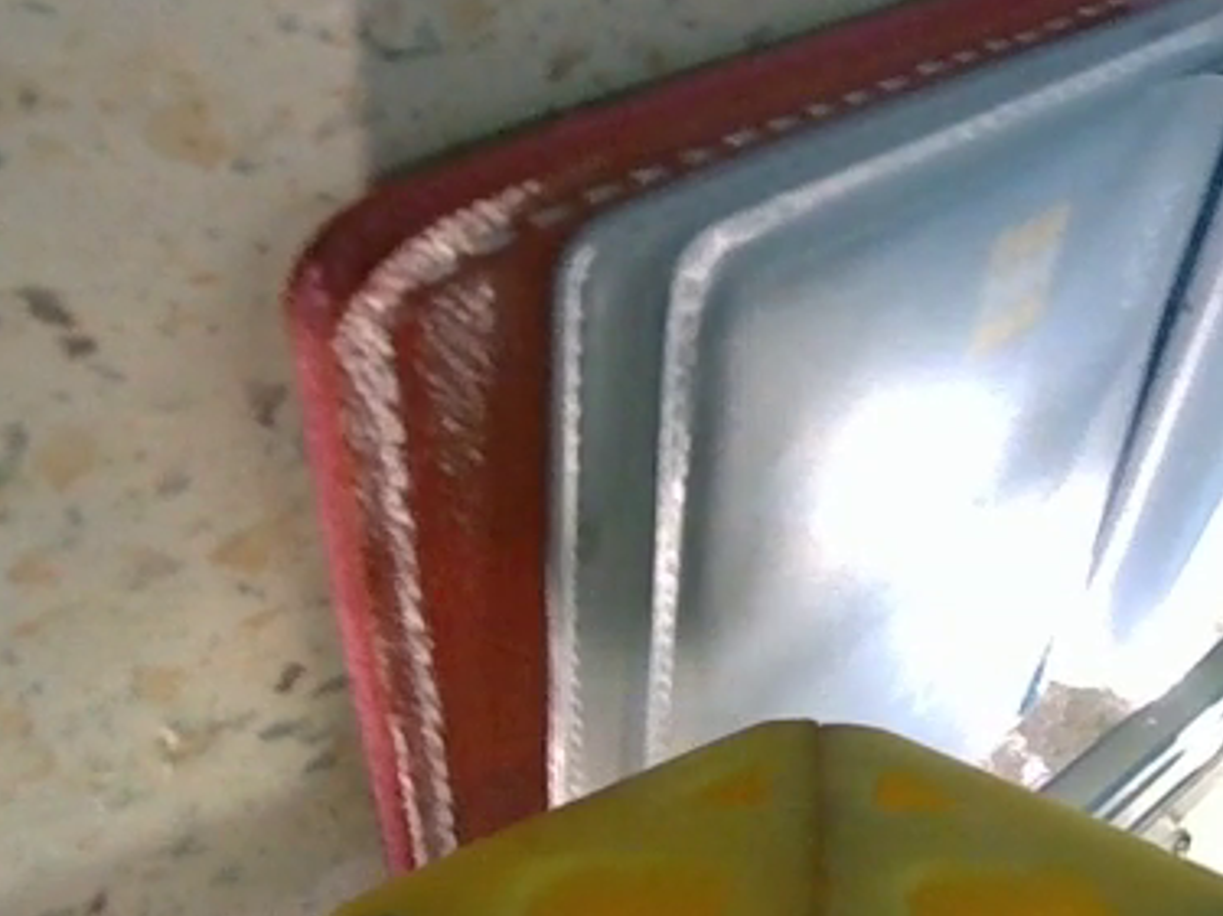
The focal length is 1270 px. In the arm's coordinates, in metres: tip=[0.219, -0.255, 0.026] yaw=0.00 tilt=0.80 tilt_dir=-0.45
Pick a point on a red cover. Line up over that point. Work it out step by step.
Red cover: pixel (425, 281)
Spot straight below the gripper: (675, 646)
Error right in the image ≈ -0.013 m
Error up in the image ≈ 0.052 m
Image right, in the arm's axes = (cos(yaw), sin(yaw)) = (cos(0.00), sin(0.00)) = (1.000, 0.000)
Image up, in the arm's axes = (-sin(yaw), cos(yaw)) = (0.000, 1.000)
Move = error right × image right + error up × image up = -0.013 × (1.000, 0.000) + 0.052 × (0.000, 1.000) = (-0.013, 0.052) m
Goal = tip + move = (0.219, -0.255) + (-0.013, 0.052) = (0.206, -0.203) m
Length of the move = √((-0.013)² + 0.052²) = 0.054 m
Already lined up (within 0.02 m)? 0.054 ≥ 0.02, so no
